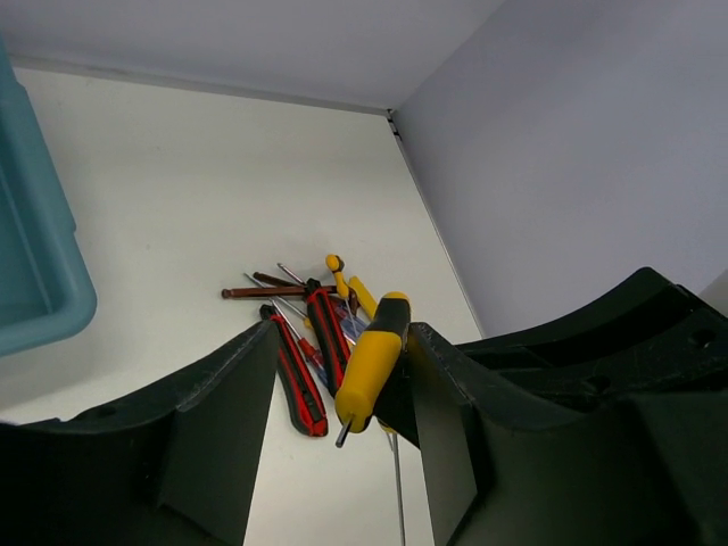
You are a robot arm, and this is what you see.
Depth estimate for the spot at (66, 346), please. 389 millimeters
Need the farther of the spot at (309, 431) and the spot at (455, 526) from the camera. the spot at (309, 431)
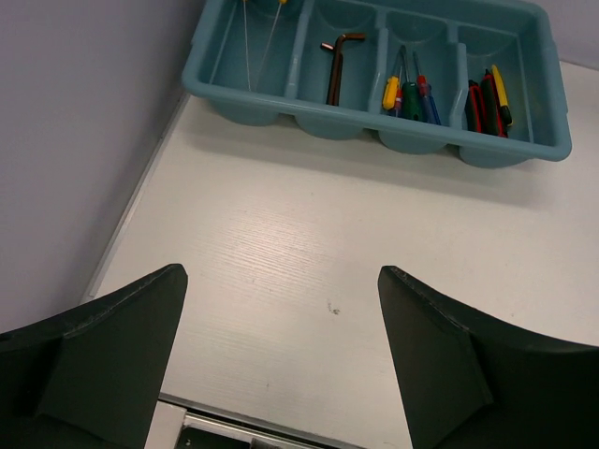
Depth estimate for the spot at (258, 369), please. 418 millimeters
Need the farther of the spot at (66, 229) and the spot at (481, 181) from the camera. the spot at (481, 181)
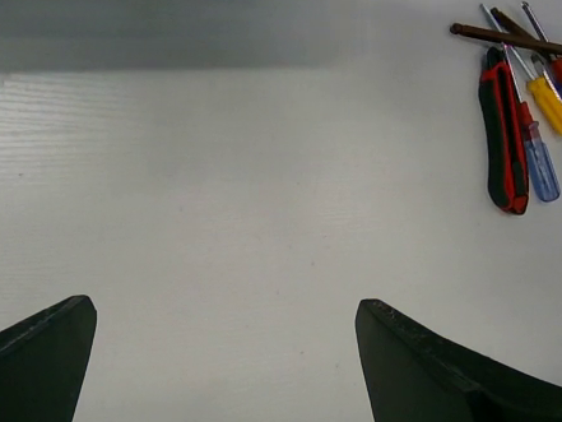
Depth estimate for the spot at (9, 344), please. 96 millimeters
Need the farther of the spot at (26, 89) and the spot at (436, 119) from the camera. the spot at (436, 119)
